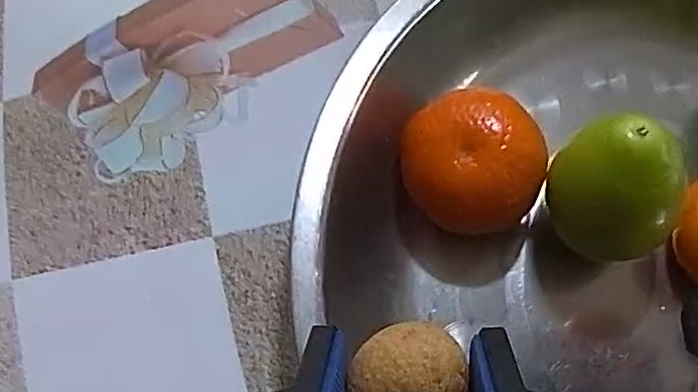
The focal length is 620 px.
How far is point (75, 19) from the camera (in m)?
0.185
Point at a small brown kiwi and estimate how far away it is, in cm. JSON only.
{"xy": [409, 374], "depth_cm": 11.0}
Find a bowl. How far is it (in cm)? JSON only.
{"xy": [588, 23], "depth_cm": 19.9}
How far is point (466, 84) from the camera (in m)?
0.185
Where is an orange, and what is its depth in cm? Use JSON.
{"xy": [470, 150], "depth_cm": 15.2}
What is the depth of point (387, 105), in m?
0.163
